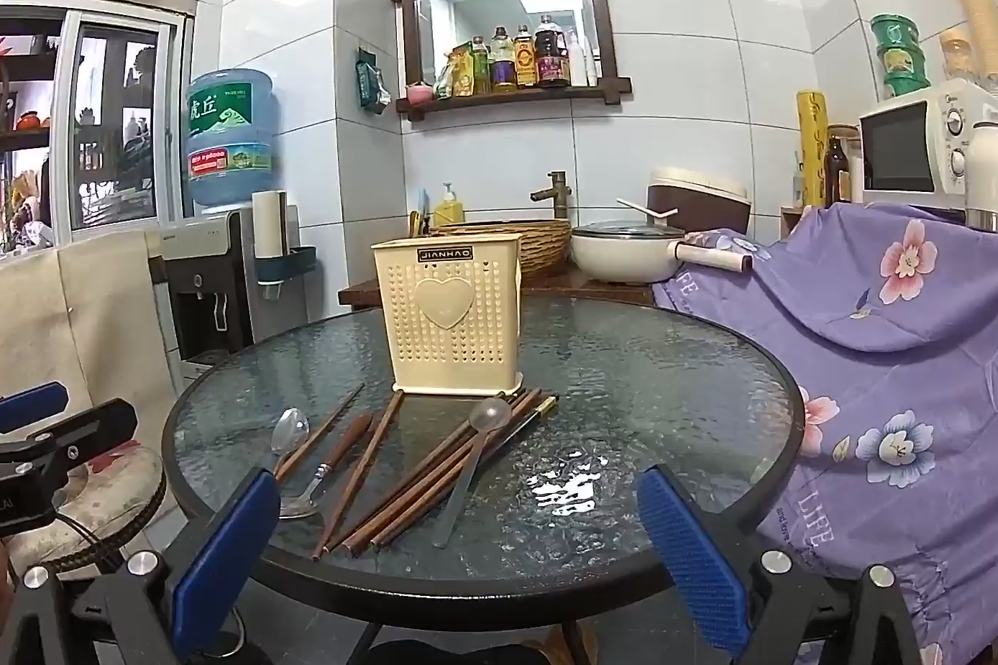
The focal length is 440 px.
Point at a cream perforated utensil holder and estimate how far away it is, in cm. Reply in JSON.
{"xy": [451, 293], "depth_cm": 41.8}
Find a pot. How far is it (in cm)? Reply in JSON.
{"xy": [610, 251], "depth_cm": 92.6}
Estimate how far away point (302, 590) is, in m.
0.215
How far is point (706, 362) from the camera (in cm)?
48.3
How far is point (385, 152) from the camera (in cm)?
135.1
